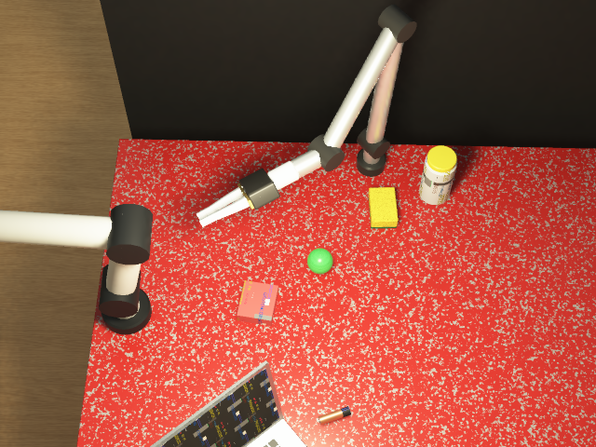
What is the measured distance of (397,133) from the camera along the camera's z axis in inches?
100.38

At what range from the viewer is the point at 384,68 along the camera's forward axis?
194.5 cm

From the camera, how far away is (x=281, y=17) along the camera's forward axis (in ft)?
7.169

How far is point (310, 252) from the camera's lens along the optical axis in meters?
2.151

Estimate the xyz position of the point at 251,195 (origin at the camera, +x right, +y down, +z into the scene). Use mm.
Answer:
(-89, -55, 1914)

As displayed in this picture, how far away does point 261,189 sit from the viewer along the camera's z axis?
1.915m

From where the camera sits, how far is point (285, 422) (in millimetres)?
1986

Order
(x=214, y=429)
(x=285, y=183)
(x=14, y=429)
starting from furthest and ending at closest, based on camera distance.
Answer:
1. (x=14, y=429)
2. (x=285, y=183)
3. (x=214, y=429)

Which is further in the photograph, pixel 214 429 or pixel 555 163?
pixel 555 163

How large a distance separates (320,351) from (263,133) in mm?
711

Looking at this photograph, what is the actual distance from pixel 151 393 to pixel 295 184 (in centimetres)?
59.1

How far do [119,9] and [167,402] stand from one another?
861mm

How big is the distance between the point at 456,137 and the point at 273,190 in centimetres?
80.2

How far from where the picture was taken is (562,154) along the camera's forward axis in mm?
2341

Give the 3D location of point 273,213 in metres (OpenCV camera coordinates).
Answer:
(-0.056, -0.022, 2.251)

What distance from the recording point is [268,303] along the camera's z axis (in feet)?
6.904

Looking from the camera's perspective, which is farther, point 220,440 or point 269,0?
point 269,0
